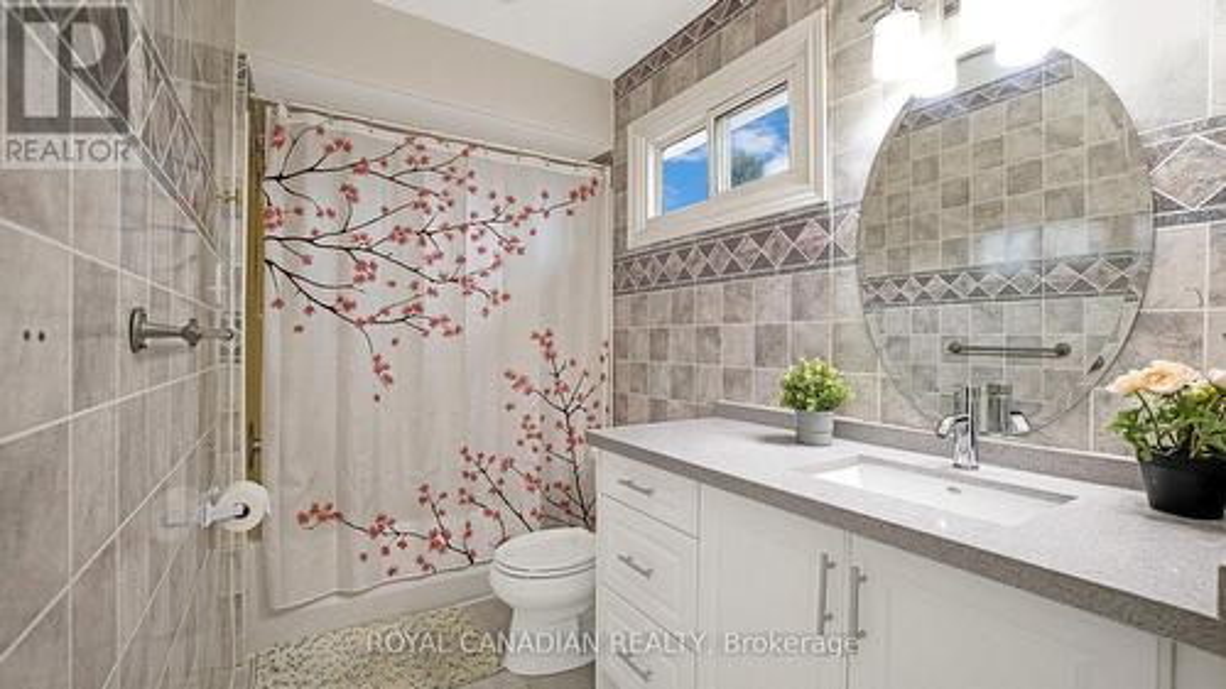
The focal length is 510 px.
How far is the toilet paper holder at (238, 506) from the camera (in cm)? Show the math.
Opposite edges: (200, 510), (270, 510)
Real size: about 17.2 cm
Apparent size = 270 - 200 = 70 px
Depth = focal length * real size / apparent size = 510 * 17.2 / 70 = 125.3 cm
